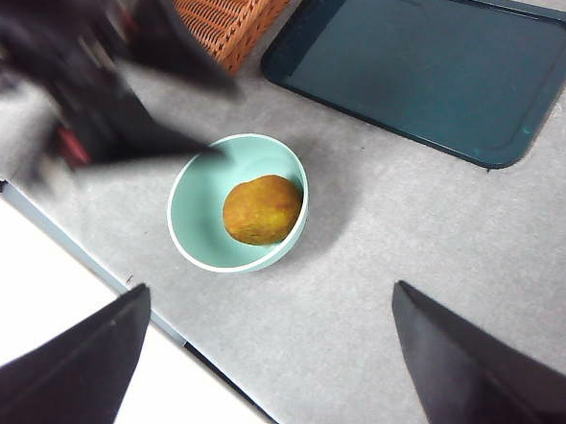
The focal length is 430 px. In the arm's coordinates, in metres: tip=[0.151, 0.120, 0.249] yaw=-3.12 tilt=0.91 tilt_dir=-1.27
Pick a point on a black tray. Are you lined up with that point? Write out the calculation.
Black tray: pixel (417, 59)
Spot straight below the gripper: (374, 374)
Gap right in the image ≈ 0.070 m
Gap up in the image ≈ 0.271 m
Image right, in the arm's axes = (cos(yaw), sin(yaw)) = (cos(-3.12), sin(-3.12)) = (-1.000, -0.022)
Image up, in the arm's axes = (-sin(yaw), cos(yaw)) = (0.022, -1.000)
Move = gap right × image right + gap up × image up = 0.070 × (-1.000, -0.022) + 0.271 × (0.022, -1.000) = (-0.064, -0.273) m
Goal = tip + move = (0.151, 0.120) + (-0.064, -0.273) = (0.087, -0.153) m
Length of the move = √((-0.064)² + (-0.273)²) = 0.280 m
Lined up (within 0.02 m)? 0.280 ≥ 0.02, so no
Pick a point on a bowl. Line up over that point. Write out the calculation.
Bowl: pixel (192, 215)
Spot straight below the gripper: (374, 374)
Gap right in the image ≈ -0.141 m
Gap up in the image ≈ 0.130 m
Image right, in the arm's axes = (cos(yaw), sin(yaw)) = (cos(-3.12), sin(-3.12)) = (-1.000, -0.022)
Image up, in the arm's axes = (-sin(yaw), cos(yaw)) = (0.022, -1.000)
Move = gap right × image right + gap up × image up = -0.141 × (-1.000, -0.022) + 0.130 × (0.022, -1.000) = (0.144, -0.127) m
Goal = tip + move = (0.151, 0.120) + (0.144, -0.127) = (0.295, -0.007) m
Length of the move = √(0.144² + (-0.127)²) = 0.192 m
Already lined up (within 0.02 m)? 0.192 ≥ 0.02, so no
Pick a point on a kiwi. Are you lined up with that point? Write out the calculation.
Kiwi: pixel (262, 209)
Spot straight below the gripper: (374, 374)
Gap right in the image ≈ -0.069 m
Gap up in the image ≈ 0.118 m
Image right, in the arm's axes = (cos(yaw), sin(yaw)) = (cos(-3.12), sin(-3.12)) = (-1.000, -0.022)
Image up, in the arm's axes = (-sin(yaw), cos(yaw)) = (0.022, -1.000)
Move = gap right × image right + gap up × image up = -0.069 × (-1.000, -0.022) + 0.118 × (0.022, -1.000) = (0.072, -0.116) m
Goal = tip + move = (0.151, 0.120) + (0.072, -0.116) = (0.223, 0.004) m
Length of the move = √(0.072² + (-0.116)²) = 0.137 m
Lined up (within 0.02 m)? 0.137 ≥ 0.02, so no
